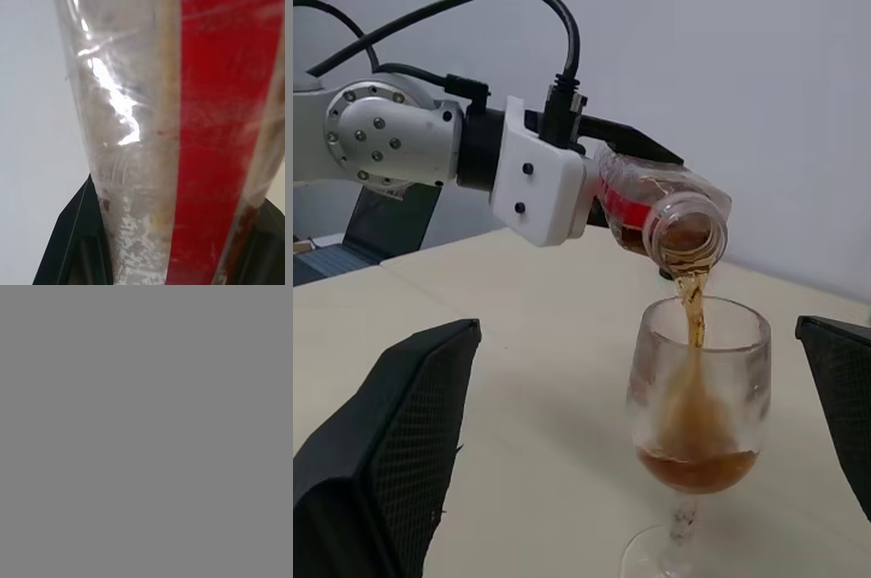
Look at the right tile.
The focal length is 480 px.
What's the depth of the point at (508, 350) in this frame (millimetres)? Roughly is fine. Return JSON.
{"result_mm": 479}

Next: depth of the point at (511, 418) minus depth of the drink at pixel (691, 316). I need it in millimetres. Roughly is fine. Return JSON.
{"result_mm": 156}

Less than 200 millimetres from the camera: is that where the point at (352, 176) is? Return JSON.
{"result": false}

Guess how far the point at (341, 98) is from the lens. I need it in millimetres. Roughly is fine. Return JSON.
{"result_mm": 225}

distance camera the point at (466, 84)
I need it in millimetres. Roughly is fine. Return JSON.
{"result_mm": 246}

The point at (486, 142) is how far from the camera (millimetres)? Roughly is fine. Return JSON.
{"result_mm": 250}

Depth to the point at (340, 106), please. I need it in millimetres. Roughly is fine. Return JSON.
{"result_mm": 226}

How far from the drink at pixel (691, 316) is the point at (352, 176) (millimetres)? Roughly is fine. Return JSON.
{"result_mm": 188}

